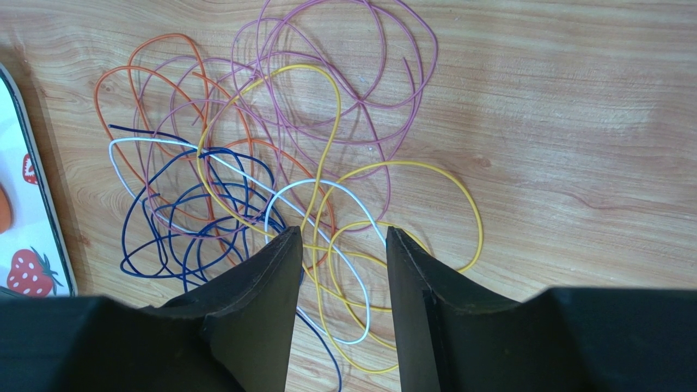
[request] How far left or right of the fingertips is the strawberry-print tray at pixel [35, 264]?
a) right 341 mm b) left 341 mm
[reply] b
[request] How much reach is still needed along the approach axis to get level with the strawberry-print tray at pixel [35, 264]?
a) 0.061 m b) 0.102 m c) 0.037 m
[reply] b
